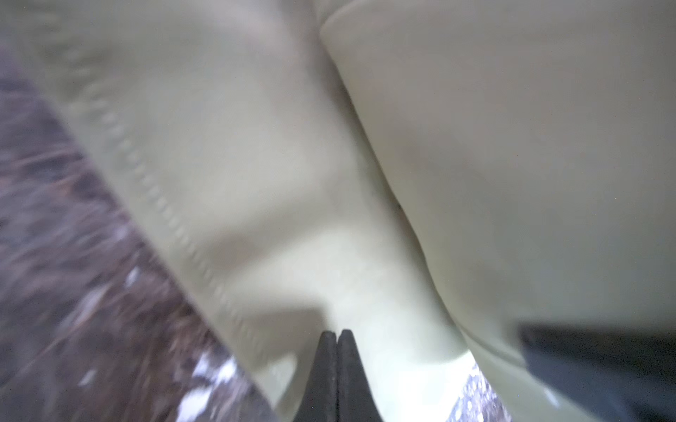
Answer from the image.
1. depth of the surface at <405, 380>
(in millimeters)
120
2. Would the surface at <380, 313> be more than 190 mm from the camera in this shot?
No.
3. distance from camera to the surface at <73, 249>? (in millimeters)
65
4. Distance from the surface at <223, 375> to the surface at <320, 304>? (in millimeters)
40
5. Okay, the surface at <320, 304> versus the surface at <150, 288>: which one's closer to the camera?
surface at <150, 288>
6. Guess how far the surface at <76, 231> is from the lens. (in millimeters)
65
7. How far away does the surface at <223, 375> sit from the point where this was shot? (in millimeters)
83
